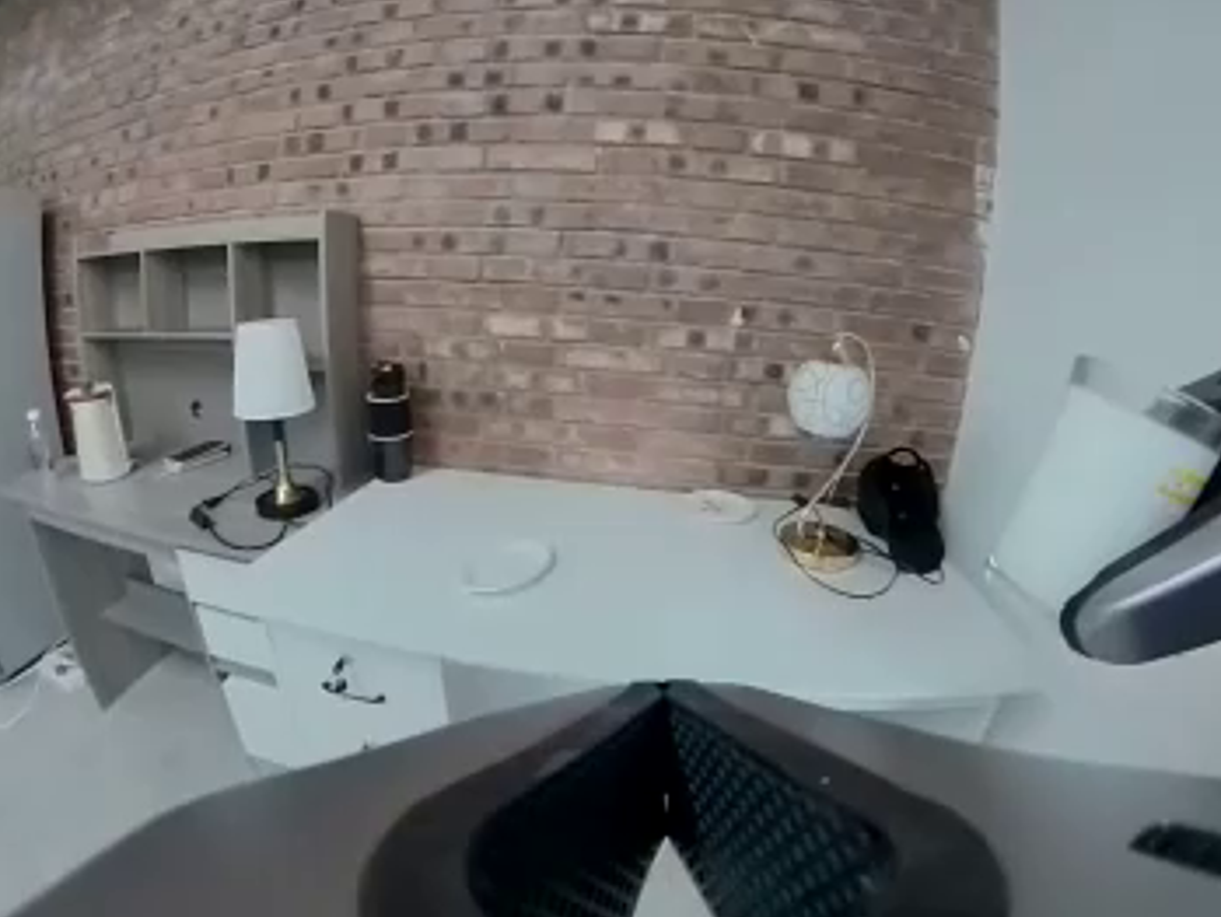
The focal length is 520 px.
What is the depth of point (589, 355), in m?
1.090
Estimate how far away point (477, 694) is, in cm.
62.3
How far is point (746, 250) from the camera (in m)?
1.017
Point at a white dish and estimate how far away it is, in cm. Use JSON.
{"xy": [505, 568], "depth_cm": 78.4}
